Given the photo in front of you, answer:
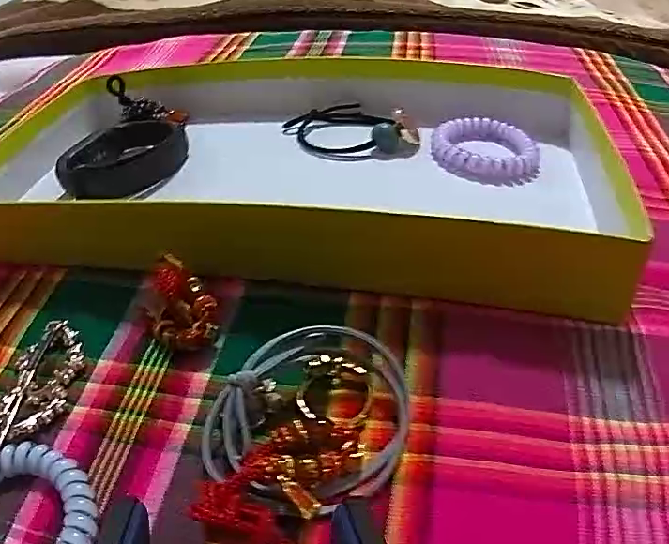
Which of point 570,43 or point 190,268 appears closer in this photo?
point 190,268

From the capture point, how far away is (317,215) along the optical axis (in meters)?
0.174

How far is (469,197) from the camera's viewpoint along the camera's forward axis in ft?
0.776

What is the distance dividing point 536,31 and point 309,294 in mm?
474

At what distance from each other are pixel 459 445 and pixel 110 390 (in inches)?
4.08

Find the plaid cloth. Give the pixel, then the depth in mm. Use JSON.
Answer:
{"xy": [663, 472], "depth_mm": 134}

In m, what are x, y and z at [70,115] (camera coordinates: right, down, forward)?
(-0.149, -0.097, 0.306)

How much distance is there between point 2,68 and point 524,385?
0.713 meters

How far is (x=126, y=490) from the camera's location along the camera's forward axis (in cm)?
13.5

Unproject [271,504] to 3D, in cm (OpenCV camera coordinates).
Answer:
(-1.4, 5.4, 12.6)

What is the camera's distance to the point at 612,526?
0.402 ft

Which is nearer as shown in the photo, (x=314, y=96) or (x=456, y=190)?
(x=456, y=190)

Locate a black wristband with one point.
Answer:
(127, 157)

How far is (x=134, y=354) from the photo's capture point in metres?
0.176

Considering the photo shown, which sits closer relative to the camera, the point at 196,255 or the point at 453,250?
the point at 453,250

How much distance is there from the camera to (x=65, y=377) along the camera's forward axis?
164 millimetres

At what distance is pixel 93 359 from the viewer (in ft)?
0.569

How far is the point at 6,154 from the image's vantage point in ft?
0.840

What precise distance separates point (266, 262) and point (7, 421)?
0.321 ft
